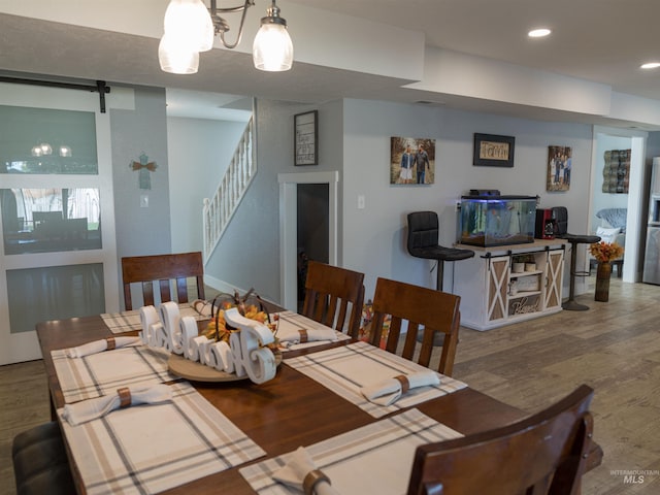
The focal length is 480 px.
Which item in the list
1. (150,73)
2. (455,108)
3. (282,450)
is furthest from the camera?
(455,108)

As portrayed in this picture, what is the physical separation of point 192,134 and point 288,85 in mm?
4246

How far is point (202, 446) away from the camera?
42.1 inches

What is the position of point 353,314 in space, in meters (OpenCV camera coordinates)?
(0.10, 0.28, 2.02)

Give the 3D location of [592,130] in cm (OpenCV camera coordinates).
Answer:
(313, -140, 576)

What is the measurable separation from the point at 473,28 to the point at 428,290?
6.97 ft

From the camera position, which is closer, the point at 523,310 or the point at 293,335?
the point at 293,335

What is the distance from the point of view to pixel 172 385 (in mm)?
1386

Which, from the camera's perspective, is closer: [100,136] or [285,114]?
[100,136]

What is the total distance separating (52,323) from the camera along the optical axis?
1947 millimetres

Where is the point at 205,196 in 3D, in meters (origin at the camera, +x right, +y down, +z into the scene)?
(-1.88, -0.77, 7.31)

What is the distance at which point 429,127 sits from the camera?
4336 mm

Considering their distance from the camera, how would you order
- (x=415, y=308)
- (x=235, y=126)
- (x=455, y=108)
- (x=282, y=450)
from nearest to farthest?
(x=282, y=450) < (x=415, y=308) < (x=455, y=108) < (x=235, y=126)

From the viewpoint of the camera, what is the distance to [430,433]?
113 centimetres

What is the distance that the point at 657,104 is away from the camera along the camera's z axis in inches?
223

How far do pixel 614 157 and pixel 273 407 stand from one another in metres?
8.28

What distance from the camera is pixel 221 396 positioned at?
1.32 metres

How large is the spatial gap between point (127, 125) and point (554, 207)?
4443 mm

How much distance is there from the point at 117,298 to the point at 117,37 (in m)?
2.26

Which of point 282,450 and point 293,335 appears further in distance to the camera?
point 293,335

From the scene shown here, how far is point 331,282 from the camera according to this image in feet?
7.09

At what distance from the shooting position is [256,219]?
5.19 metres

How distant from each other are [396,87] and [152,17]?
67.2 inches
